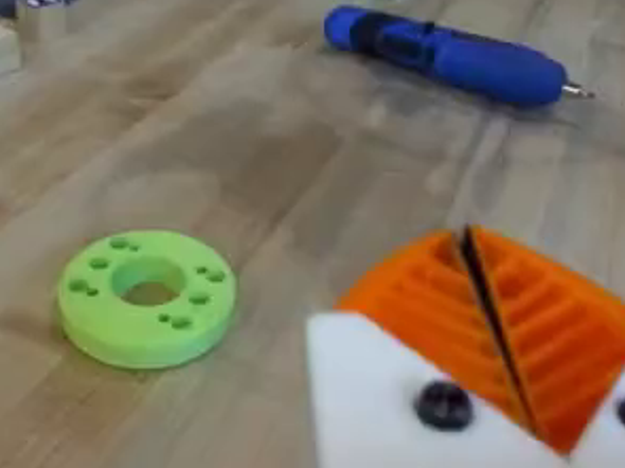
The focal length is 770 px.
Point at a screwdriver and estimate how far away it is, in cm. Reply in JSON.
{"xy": [496, 70], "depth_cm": 60.6}
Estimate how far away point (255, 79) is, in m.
0.623
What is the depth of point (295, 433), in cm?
34.8
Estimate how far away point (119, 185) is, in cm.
49.0
